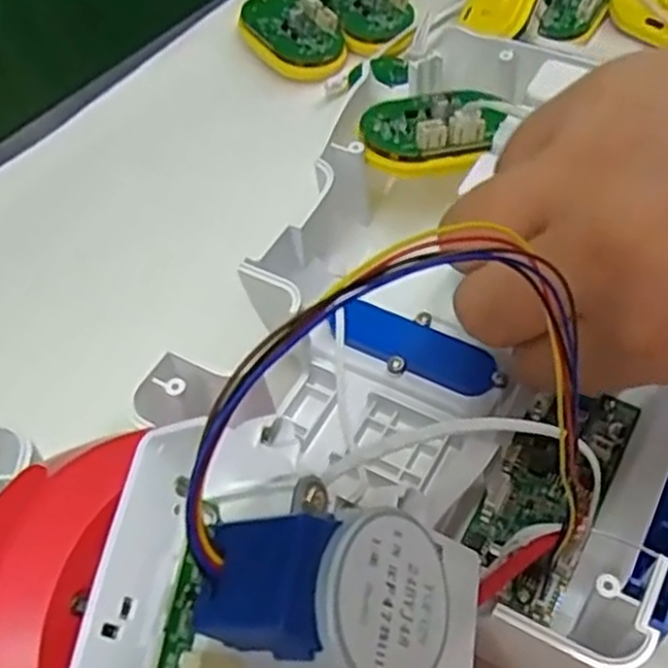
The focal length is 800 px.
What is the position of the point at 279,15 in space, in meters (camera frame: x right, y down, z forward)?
(-0.024, -0.141, 0.361)

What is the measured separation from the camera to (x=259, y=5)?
36.3 cm

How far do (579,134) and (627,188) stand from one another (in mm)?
19

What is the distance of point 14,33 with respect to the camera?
75.7cm

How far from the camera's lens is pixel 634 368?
16.9cm

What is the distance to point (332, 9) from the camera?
360 millimetres

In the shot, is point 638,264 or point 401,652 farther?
point 638,264

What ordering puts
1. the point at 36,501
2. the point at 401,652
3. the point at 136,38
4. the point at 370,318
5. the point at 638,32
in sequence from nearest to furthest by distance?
1. the point at 401,652
2. the point at 36,501
3. the point at 370,318
4. the point at 638,32
5. the point at 136,38

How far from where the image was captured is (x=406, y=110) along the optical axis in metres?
0.265

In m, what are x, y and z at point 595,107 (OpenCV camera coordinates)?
(0.056, -0.049, 0.170)

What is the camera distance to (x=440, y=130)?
248mm

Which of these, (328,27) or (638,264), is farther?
(328,27)

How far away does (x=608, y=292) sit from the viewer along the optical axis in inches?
6.36

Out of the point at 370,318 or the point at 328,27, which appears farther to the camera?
the point at 328,27

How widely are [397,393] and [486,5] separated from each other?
197 mm

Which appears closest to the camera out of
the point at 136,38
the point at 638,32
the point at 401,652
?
the point at 401,652

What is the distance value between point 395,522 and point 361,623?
0.047ft

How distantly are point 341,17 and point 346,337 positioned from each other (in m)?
0.179

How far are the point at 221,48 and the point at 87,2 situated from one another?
556 mm

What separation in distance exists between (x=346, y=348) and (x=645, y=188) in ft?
0.370

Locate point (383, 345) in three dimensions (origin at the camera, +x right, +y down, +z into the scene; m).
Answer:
(0.016, 0.004, 0.246)

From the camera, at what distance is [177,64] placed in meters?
0.346

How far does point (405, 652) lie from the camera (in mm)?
100
